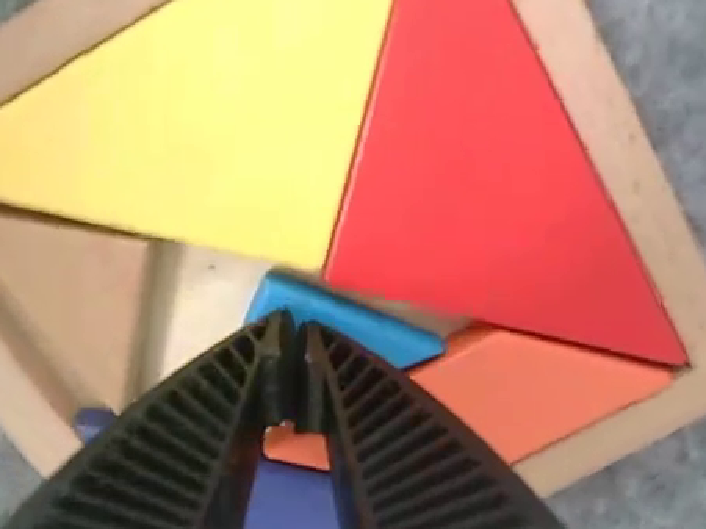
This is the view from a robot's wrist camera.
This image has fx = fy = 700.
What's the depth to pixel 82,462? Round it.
~9 cm
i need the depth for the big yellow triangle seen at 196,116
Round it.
~11 cm
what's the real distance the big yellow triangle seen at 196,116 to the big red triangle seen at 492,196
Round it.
~5 cm
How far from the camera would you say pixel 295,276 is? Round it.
~13 cm
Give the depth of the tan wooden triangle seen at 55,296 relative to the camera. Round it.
~12 cm
